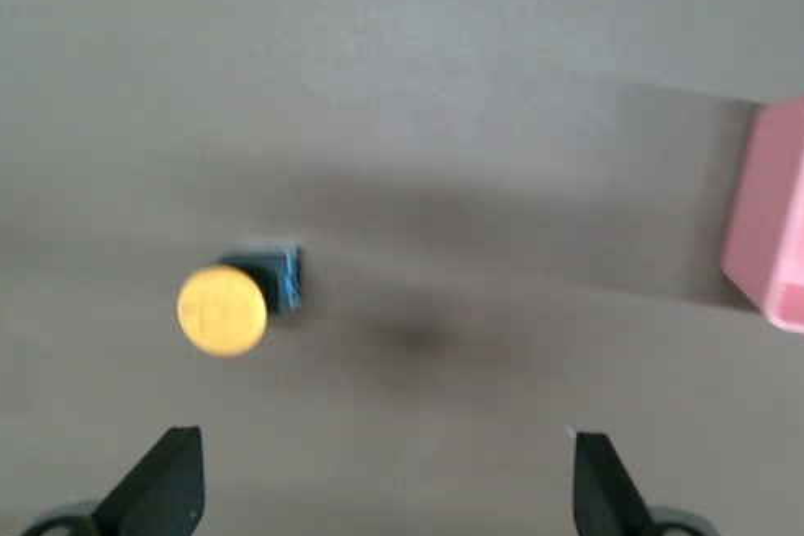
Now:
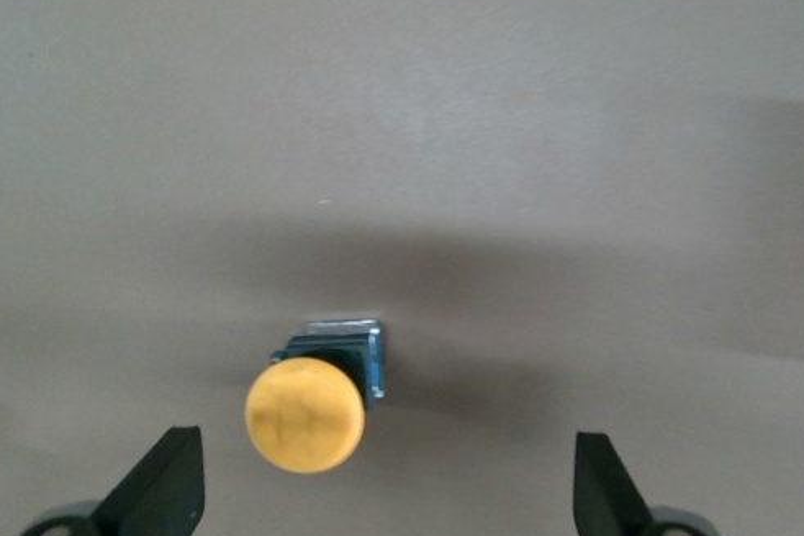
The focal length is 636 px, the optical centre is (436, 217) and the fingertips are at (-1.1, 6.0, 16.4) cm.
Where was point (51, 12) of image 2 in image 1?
out of view
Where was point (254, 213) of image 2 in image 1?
[199, 153]
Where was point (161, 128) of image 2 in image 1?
[123, 80]
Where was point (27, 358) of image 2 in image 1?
[12, 262]
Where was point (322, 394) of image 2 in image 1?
[235, 294]
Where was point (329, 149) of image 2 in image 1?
[262, 104]
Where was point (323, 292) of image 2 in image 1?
[253, 219]
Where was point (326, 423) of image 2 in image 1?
[237, 317]
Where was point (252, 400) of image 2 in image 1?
[183, 296]
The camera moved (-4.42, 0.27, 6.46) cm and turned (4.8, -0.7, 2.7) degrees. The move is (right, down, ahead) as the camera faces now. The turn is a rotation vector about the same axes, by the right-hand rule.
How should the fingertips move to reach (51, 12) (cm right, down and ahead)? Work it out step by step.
Same point in image 1: out of view, so can't triangulate
Estimated depth ≈ 27.7 cm
Right of the camera ≈ -17.0 cm
Down from the camera ≈ -9.0 cm
From the fingertips = (right, down, depth) − fingertips = (-17.0, -9.0, 27.7) − (-1.1, 6.0, 16.4) = (-15.9, -15.0, 11.3) cm
Between the fingers? no
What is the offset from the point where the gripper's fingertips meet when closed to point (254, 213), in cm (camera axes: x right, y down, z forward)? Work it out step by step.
Same point in image 1: (199, 153)
Lens distortion: small
With the camera's turn undone = (199, 153) rotated by (-4.8, 0.7, -2.7) degrees = (207, 218)
Shift in x = 207 − 254 = -47 px
Pixels from centre = 207 − 436 = -229 px
Depth = (focal length × move right − pixels from centre × move ahead) / shift = (636 × (-4.42) − (-229) × 6.46) / (-47) = (-2811.12 − (-1479.34)) / (-47) = -1331.78 / (-47) = 28.3 cm
Right of the camera = (x − centre x) × depth / focal length = (254 − 436) × 28.3 / 636 = -8.1 cm
Down from the camera = (y − centre y) × depth / focal length = (213 − 217) × 28.3 / 636 = -0.2 cm
From the fingertips = (right, down, depth) − fingertips = (-8.1, -0.2, 28.3) − (-1.1, 6.0, 16.4) = (-7.0, -6.2, 11.9) cm
Between the fingers? no
